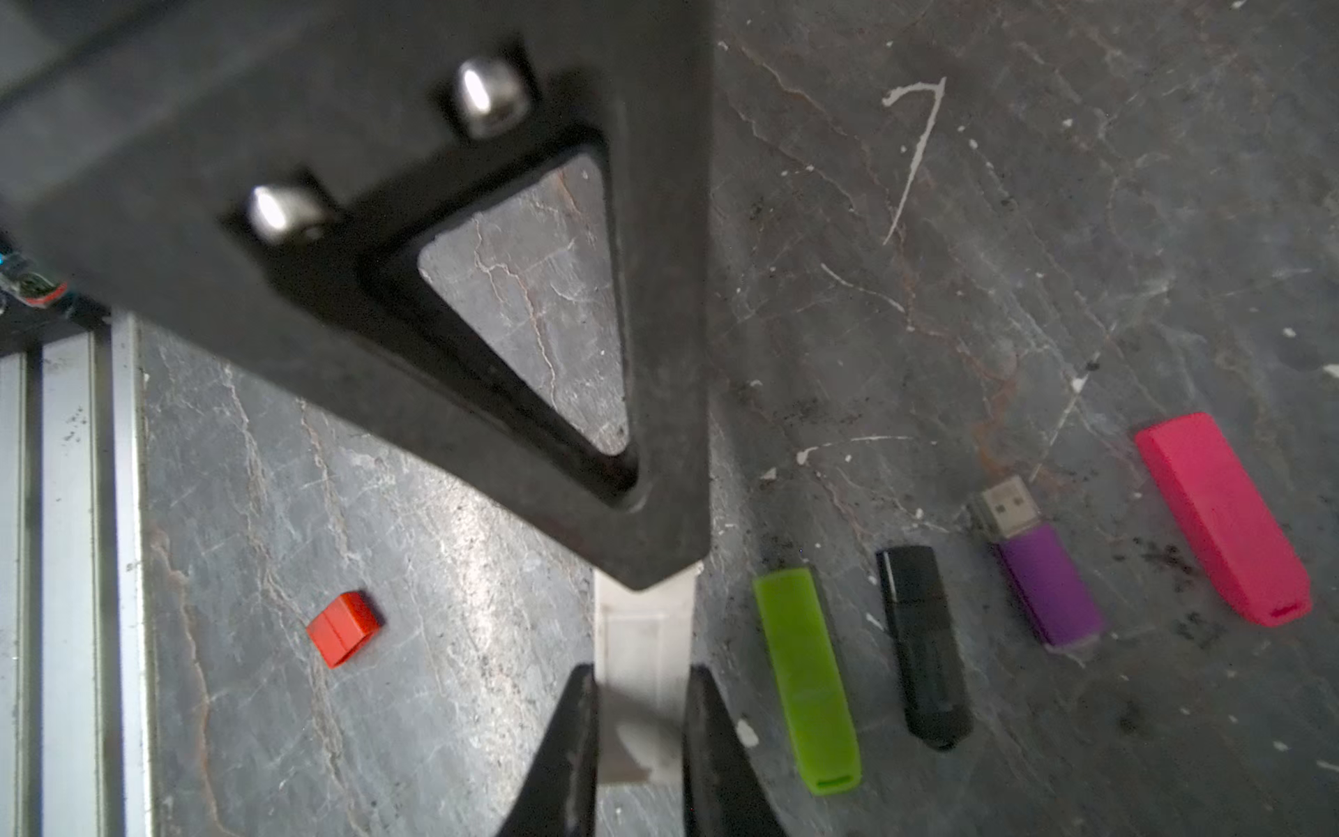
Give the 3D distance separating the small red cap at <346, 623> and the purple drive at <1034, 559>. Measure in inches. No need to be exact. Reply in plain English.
roughly 9 inches
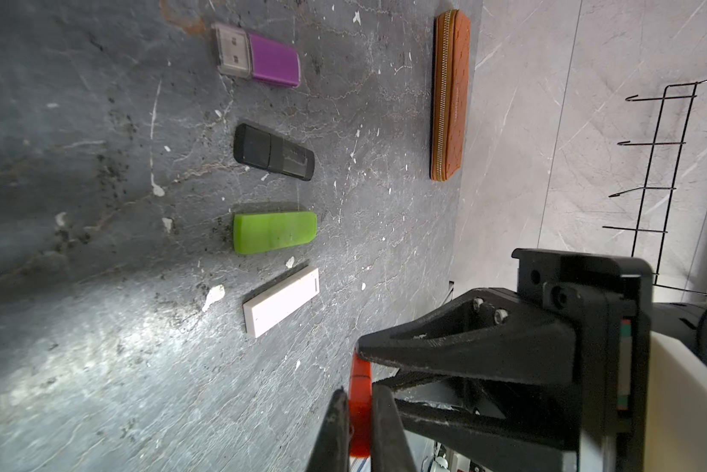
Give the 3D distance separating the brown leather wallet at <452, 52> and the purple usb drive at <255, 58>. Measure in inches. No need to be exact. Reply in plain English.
roughly 12 inches
